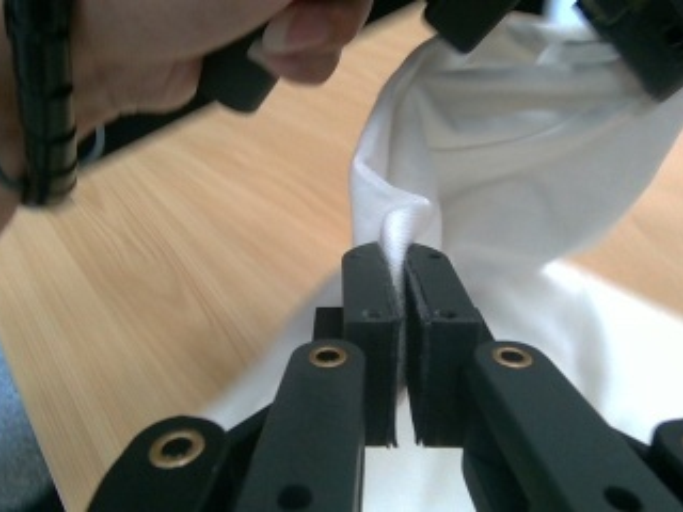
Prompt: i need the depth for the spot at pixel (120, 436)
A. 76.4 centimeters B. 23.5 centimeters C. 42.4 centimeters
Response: B. 23.5 centimeters

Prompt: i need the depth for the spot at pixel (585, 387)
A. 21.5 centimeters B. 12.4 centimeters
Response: A. 21.5 centimeters

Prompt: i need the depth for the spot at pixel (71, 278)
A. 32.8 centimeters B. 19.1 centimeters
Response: A. 32.8 centimeters

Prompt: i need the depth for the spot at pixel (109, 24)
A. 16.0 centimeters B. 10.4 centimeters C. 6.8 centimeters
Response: B. 10.4 centimeters

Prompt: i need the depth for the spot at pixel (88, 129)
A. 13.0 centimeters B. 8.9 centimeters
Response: A. 13.0 centimeters

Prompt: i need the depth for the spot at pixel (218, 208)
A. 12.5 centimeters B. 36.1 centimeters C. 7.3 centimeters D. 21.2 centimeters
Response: B. 36.1 centimeters

